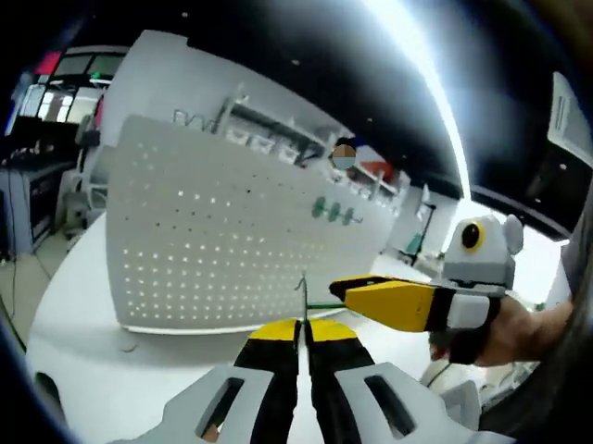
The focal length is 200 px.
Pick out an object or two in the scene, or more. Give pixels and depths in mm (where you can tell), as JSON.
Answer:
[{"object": "white perforated mounting plate", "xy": [222, 241], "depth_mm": 304}, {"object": "thin metal wire hook", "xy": [305, 297]}, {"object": "white round table", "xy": [93, 351]}]

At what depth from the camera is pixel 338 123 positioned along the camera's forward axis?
3382 mm

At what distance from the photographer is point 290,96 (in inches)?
106.17

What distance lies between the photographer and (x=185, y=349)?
10.87 inches

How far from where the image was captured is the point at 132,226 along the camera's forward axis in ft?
0.680

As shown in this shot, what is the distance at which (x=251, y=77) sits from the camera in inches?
88.23

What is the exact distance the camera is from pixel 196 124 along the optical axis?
2.133m

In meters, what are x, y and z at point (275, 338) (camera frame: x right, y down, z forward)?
(-0.011, 0.054, 0.084)

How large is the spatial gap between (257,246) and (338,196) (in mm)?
204

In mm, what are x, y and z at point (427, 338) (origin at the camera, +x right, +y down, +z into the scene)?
(497, 434, 550)

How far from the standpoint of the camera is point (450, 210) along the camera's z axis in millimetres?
4191

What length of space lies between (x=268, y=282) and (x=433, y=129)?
3449 millimetres

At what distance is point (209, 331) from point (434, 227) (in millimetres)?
5646

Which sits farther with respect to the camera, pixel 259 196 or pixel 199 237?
pixel 259 196

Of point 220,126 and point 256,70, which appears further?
point 256,70

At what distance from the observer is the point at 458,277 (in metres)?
0.133

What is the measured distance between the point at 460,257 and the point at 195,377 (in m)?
0.410

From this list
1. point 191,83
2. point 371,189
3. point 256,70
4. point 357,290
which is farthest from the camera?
point 371,189
